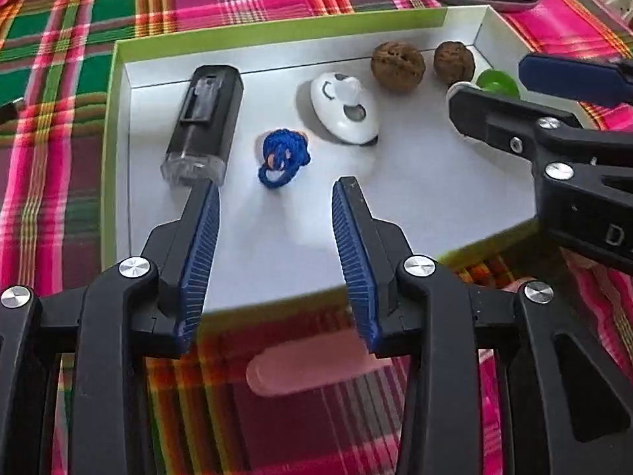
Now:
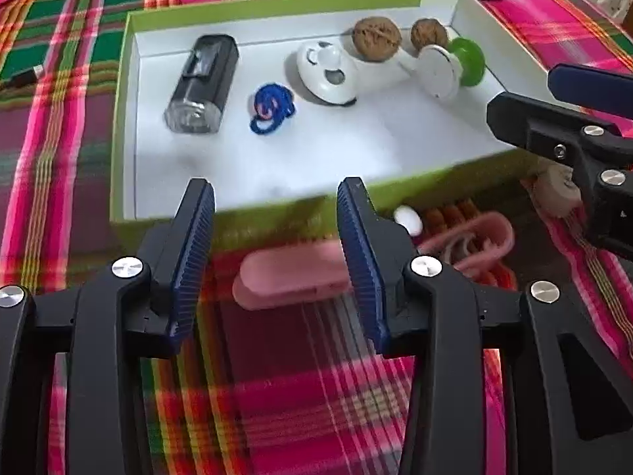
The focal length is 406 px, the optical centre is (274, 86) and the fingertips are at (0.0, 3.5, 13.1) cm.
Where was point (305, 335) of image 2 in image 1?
[326, 423]
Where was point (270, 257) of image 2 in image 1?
[288, 350]
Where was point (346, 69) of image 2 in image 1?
[366, 104]
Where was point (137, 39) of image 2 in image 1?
[127, 69]
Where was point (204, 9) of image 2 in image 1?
[201, 34]
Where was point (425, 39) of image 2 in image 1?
[450, 67]
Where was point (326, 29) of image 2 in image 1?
[341, 55]
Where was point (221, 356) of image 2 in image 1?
[236, 440]
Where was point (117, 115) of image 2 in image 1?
[107, 160]
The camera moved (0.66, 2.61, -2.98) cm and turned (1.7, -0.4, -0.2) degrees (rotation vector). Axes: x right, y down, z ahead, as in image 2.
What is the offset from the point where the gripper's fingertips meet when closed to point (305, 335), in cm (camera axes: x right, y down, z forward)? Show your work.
Same point in image 1: (326, 423)
Lens distortion: too large to triangulate
Depth by eye ≈ 13.5 cm
Right of the camera ≈ 1.2 cm
Down from the camera ≈ 9.6 cm
Offset = (right, down, depth) - fingertips = (1.2, 9.6, 13.5) - (0.0, 3.5, 13.1) = (1.2, 6.1, 0.4) cm
Would closing now pinch that exact spot? no
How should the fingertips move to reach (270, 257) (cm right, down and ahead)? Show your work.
Same point in image 1: (288, 350)
Lens distortion: too large to triangulate
Depth by eye ≈ 13.8 cm
Right of the camera ≈ -0.2 cm
Down from the camera ≈ 6.2 cm
Offset = (right, down, depth) - fingertips = (-0.2, 6.2, 13.8) - (0.0, 3.5, 13.1) = (-0.2, 2.7, 0.7) cm
Would closing now pinch that exact spot? no
